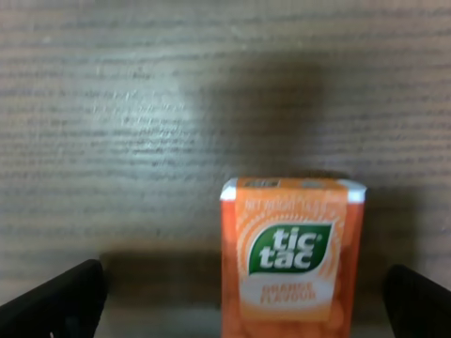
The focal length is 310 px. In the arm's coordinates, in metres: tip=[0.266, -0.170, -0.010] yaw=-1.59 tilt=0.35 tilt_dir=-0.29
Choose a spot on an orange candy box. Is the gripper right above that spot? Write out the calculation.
Orange candy box: at (291, 258)
Where the gripper would land: (239, 282)
Offset right in the image ~ 0.013 m
Offset up in the image ~ 0.016 m
Image right, in the arm's axes = (cos(yaw), sin(yaw)) = (cos(-1.59), sin(-1.59)) = (-0.019, -1.000)
Image up, in the arm's axes = (-sin(yaw), cos(yaw)) = (1.000, -0.019)
Move = offset right * image right + offset up * image up = 0.013 * (-0.019, -1.000) + 0.016 * (1.000, -0.019) = (0.016, -0.013) m
Target = tip + move = (0.266, -0.170) + (0.016, -0.013) = (0.282, -0.183) m
Distance to move = sqrt(0.016**2 + (-0.013)**2) = 0.021 m
Lined up (within 0.02 m)? 0.021 >= 0.02, so no
